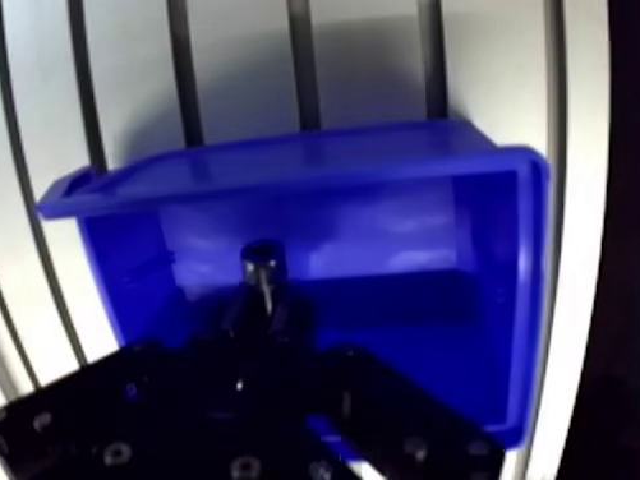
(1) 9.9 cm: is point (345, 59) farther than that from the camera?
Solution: Yes.
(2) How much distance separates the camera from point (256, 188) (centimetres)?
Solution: 13.1 cm.
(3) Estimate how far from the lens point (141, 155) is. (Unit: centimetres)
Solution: 20.4 cm.
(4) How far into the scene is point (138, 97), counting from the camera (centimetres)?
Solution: 19.5 cm.
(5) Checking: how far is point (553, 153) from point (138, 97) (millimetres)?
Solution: 179 mm.
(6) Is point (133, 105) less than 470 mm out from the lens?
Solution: Yes.
